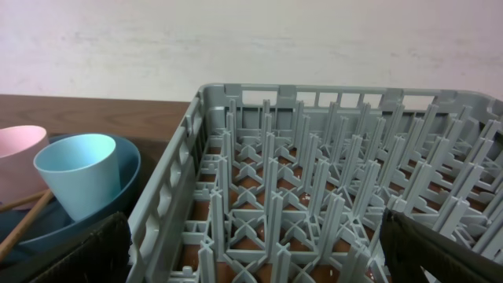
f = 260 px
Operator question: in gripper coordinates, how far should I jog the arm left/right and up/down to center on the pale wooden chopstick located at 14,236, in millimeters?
left by 201; down by 94
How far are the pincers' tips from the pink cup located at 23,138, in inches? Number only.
14.0
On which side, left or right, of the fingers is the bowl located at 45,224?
left
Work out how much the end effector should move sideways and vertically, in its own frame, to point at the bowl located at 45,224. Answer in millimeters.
left by 234; down by 137
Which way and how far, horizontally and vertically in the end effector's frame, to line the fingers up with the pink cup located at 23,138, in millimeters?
left by 280; down by 57
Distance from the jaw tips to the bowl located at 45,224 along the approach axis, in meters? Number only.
0.150
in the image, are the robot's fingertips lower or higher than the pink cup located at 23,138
lower
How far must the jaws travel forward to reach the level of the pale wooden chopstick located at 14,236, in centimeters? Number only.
9.0
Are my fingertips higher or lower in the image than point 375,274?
higher
